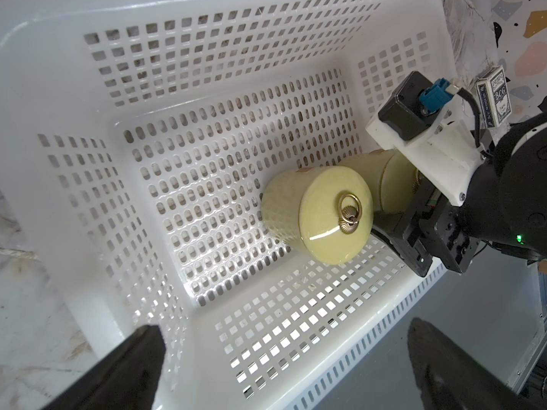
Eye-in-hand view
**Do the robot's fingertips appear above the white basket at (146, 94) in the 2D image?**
No.

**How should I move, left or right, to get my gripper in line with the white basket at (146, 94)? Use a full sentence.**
Measured against the claw, the white basket at (146, 94) lies left.

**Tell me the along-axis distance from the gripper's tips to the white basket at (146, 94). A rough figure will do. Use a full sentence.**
Depth-wise, along the approach, the white basket at (146, 94) lies in front of the fingers by 0.14 m.

